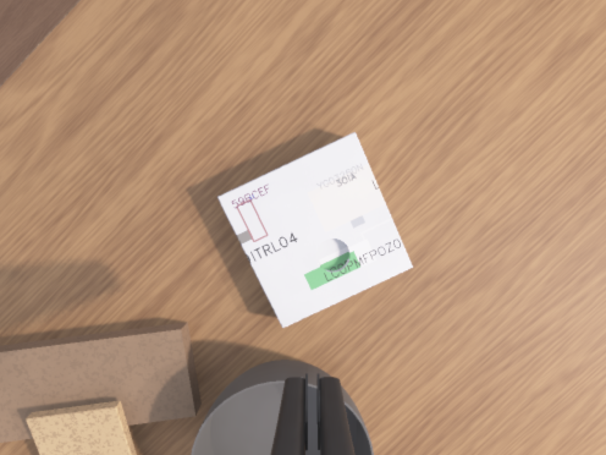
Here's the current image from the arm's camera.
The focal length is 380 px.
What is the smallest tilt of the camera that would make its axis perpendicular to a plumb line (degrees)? About 87°
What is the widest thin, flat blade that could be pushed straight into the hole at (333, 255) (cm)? About 2 cm
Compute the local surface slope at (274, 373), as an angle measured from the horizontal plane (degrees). About 87°
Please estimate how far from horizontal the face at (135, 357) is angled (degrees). About 0°
